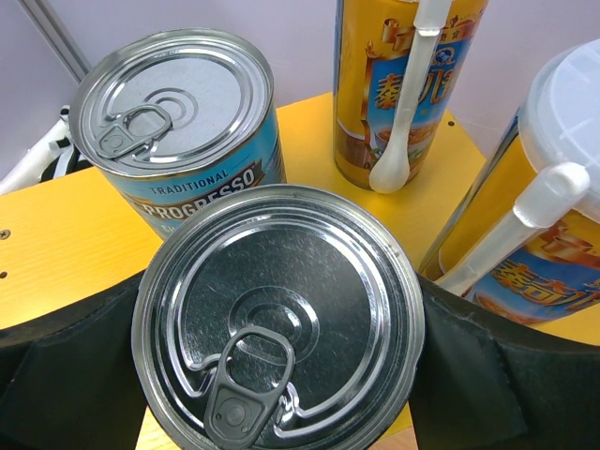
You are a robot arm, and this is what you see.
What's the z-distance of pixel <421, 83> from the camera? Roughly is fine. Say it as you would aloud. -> Six inches
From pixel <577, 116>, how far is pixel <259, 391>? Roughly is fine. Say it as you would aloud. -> Four inches
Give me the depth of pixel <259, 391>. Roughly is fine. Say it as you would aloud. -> Four inches
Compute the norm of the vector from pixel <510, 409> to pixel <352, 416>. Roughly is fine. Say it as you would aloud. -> Two inches
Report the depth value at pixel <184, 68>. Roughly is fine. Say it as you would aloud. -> Six inches
